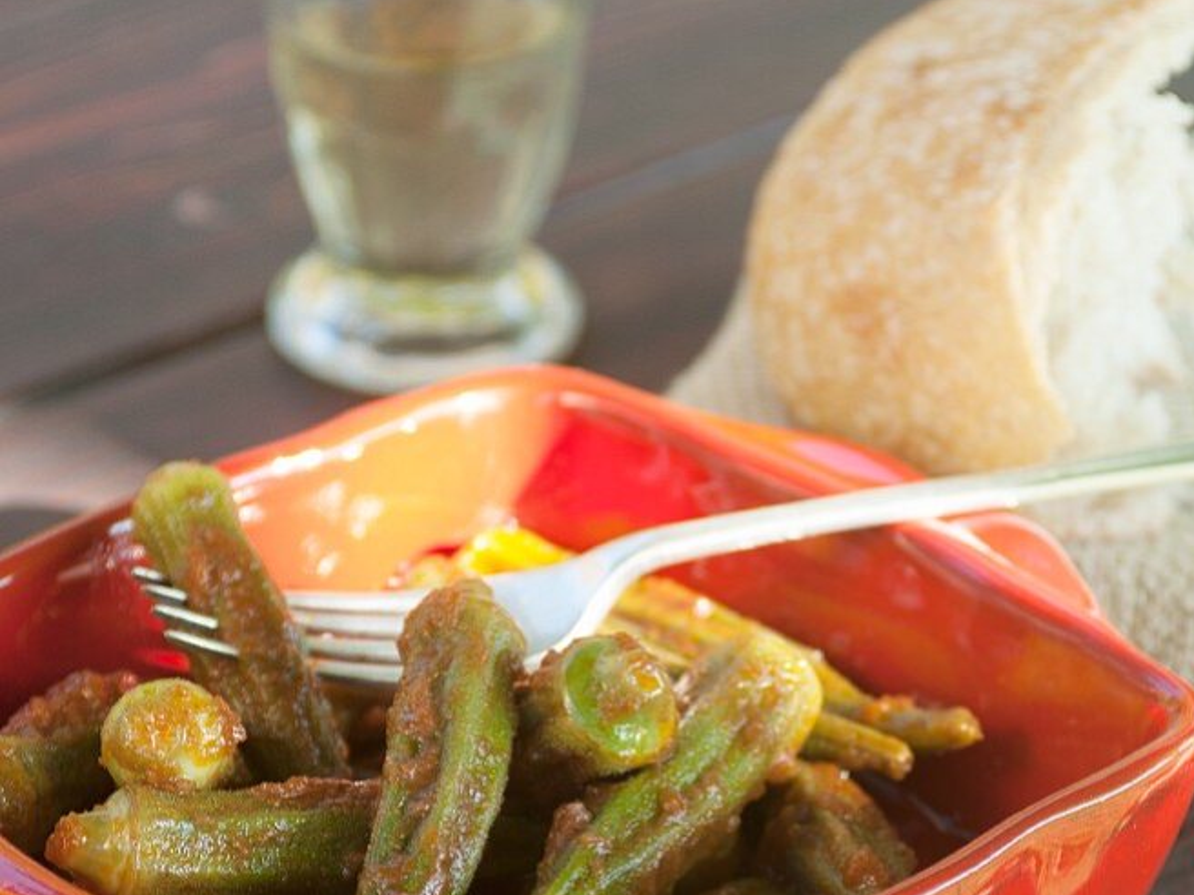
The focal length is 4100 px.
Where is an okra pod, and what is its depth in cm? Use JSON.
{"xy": [718, 626], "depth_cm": 65.8}
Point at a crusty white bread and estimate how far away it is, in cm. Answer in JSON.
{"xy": [1000, 215], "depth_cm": 71.0}
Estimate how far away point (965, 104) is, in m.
0.727
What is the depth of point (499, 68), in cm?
77.4
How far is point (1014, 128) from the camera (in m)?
0.720
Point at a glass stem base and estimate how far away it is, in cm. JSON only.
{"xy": [419, 322], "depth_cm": 80.3}
